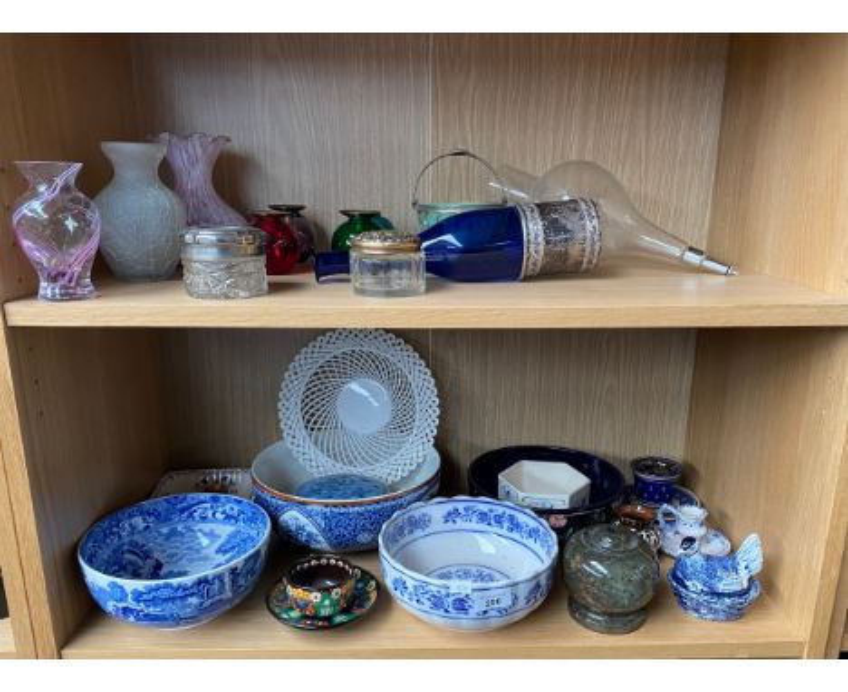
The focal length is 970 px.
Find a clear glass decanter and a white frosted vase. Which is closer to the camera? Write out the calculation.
Clear glass decanter: at (609, 212), depth ≈ 110.0 cm
White frosted vase: at (138, 214), depth ≈ 99.5 cm
Compare the depths: 99.5 < 110.0
Answer: white frosted vase
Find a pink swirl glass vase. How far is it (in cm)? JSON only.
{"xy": [57, 229], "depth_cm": 92.7}
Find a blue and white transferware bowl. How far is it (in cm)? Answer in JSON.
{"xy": [174, 558], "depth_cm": 111.0}
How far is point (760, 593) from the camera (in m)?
1.05
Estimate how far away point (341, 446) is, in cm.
124.8
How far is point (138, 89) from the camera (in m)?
1.15
